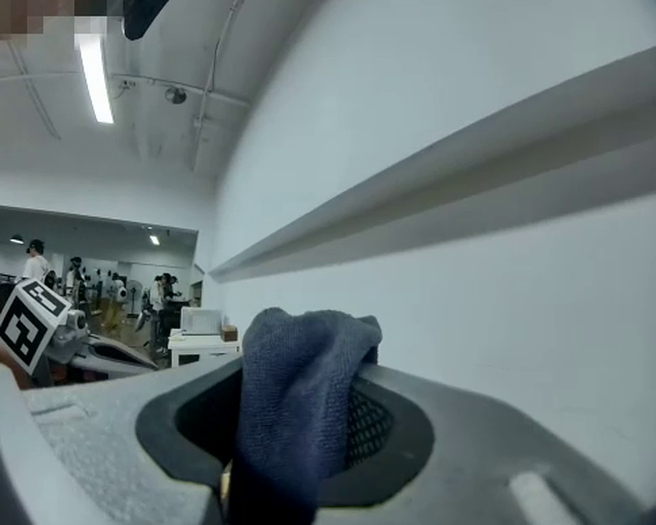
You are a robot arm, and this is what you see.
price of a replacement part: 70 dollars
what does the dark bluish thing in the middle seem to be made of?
soft, fuzzy fabric
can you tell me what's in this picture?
a dark blue-grey cloth hangs up close in a grey and black frame, with a white wall beside it and people in a bright room in the background.
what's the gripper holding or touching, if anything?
a dark blue-grey cloth, it seems
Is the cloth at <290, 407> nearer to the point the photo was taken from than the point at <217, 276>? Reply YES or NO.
YES
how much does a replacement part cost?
a replacement part costs 70 dollars.
